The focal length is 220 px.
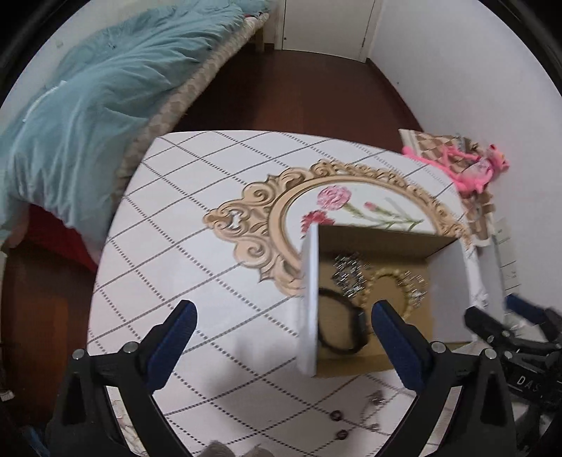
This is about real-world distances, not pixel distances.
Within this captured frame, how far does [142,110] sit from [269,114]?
87.5 centimetres

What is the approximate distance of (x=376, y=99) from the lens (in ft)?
3.998

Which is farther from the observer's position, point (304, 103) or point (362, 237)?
point (304, 103)

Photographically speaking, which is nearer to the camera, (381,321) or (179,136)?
(381,321)

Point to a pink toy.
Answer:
[471, 169]

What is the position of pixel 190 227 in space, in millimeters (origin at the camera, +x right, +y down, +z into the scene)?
(-110, -14, 240)

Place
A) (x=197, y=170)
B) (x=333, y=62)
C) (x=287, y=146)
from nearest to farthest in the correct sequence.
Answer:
(x=197, y=170), (x=287, y=146), (x=333, y=62)

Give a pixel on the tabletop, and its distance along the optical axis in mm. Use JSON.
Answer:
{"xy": [197, 197], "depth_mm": 257}

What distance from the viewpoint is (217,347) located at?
0.628 ft

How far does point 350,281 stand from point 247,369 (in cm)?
14.1

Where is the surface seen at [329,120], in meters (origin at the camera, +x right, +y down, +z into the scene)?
(0.256, -0.644, 1.029)

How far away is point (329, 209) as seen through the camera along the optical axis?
26.3 cm

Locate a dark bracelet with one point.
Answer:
(342,325)

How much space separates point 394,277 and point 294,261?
12.2 centimetres

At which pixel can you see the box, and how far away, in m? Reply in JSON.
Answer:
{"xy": [311, 299], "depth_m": 0.148}

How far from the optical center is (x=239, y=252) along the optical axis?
233 mm

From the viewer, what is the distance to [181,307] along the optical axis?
0.321 feet

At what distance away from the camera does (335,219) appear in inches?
10.16

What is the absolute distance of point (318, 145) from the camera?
30.9 cm

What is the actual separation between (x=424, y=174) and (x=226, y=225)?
33.6 cm

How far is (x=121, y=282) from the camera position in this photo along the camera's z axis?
8.06 inches

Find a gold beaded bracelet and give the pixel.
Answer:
[393,287]
